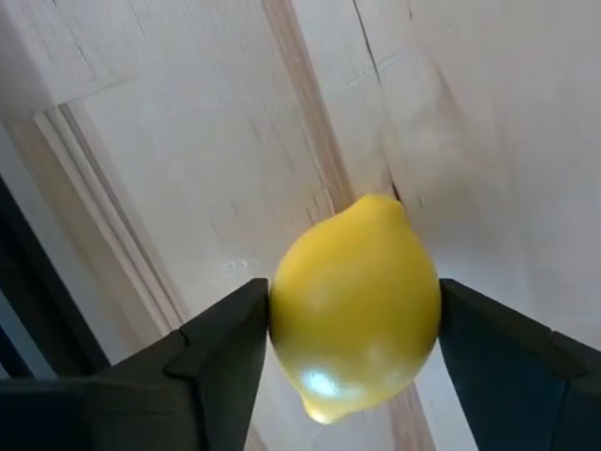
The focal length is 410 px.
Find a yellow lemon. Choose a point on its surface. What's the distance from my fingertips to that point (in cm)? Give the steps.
Where the fingertips would meet: at (360, 300), depth ≈ 11.0 cm
Yellow lemon: at (357, 295), depth ≈ 8.8 cm
Forward = object depth - fingertip depth = 8.8 - 11.0 = -2.2 cm
Right of the fingertips ≈ -0.3 cm
Down from the fingertips ≈ -0.5 cm
Distance = sqrt(forward^2 + right^2 + down^2) = sqrt((-2.2)^2 + (-0.3)^2 + (-0.5)^2) = 2.3 cm
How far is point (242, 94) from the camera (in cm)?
10.6
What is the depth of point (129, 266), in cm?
12.1
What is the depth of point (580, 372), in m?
0.061
